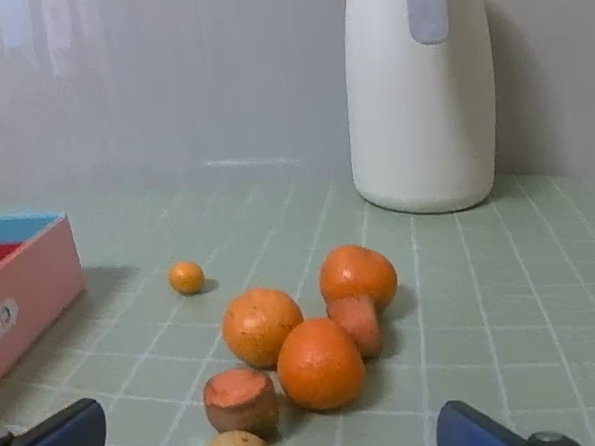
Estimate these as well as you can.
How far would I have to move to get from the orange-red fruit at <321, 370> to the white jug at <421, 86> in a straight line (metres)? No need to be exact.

0.26 m

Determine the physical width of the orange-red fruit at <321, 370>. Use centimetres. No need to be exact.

4 cm

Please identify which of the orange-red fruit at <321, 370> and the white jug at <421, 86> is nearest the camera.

the orange-red fruit

